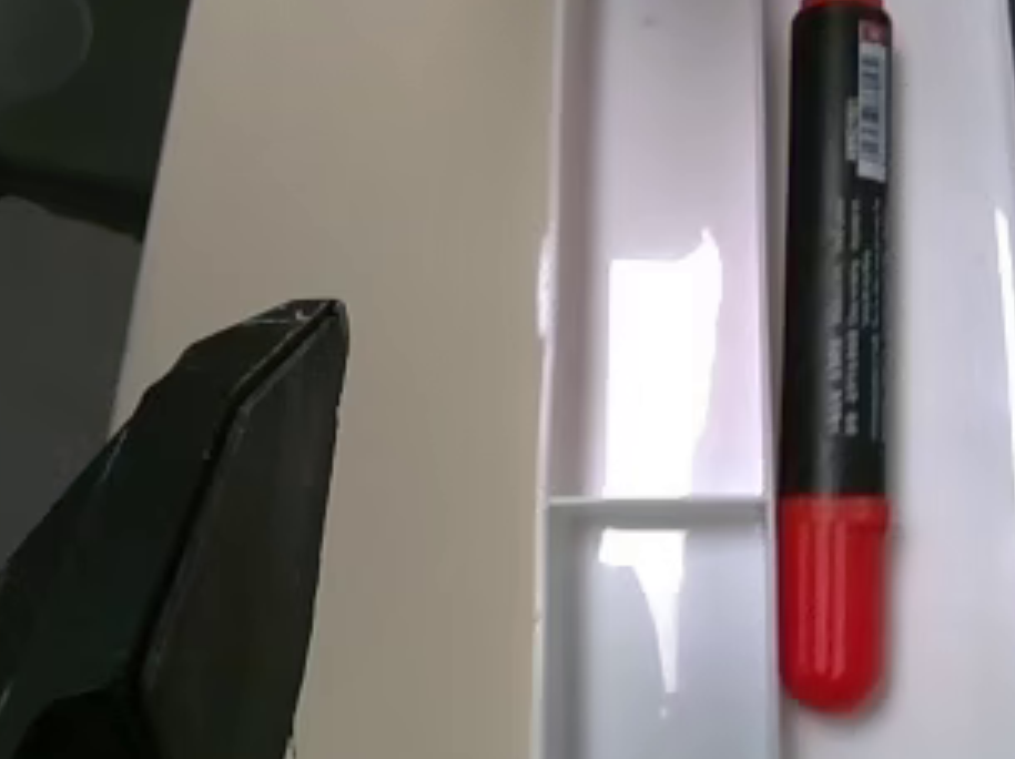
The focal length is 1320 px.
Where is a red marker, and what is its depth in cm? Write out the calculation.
Location: (833, 407)
Opposite edges: (784, 347), (887, 348)
Apparent size = √((887 − 784)² + (348 − 347)²) = 103 px
Real size ≈ 1.7 cm
Depth = focal length × real size / apparent size = 1320 × 1.7 / 103 = 21.8 cm
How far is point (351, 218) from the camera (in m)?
0.249
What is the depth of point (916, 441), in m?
0.221
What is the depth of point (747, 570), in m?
0.219
